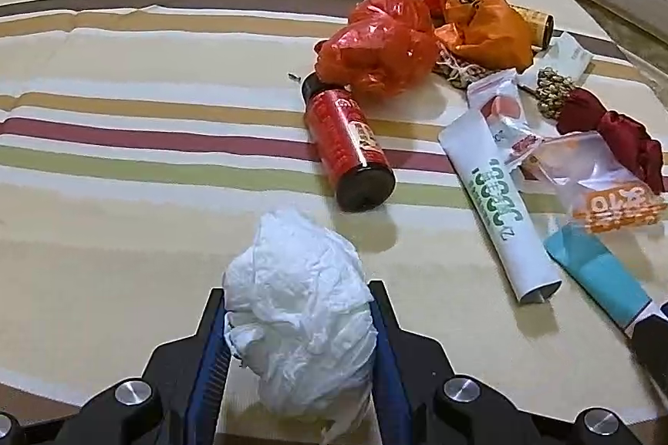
The depth of the white tissue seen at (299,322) relative to the red bottle, from the camera's perspective: closer.
the depth move for the white tissue to reach the red plastic bag seen at (386,51), relative to the camera, is farther
Sliding the red plastic bag seen at (386,51) over to the white tissue would move it in the image in this vertical direction: down.
Sliding the red plastic bag seen at (386,51) over to the red bottle would move it in the image in this vertical direction: down.
